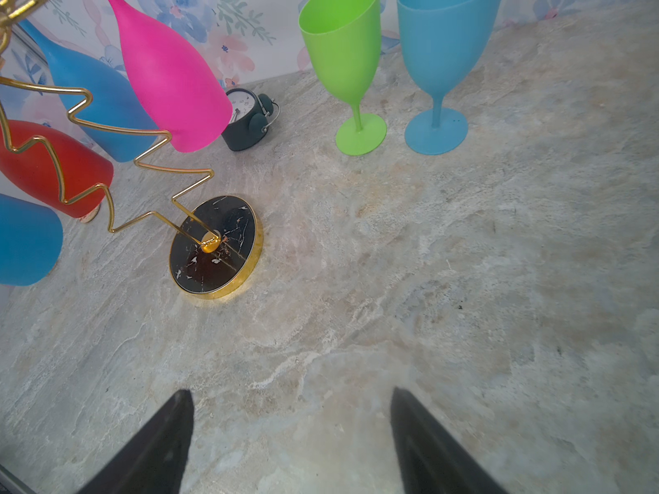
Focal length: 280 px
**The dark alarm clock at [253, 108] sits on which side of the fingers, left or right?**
left

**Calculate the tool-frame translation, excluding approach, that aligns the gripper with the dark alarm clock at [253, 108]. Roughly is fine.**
6 centimetres left; 7 centimetres up

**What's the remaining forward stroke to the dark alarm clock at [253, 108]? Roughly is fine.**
approximately 44 centimetres

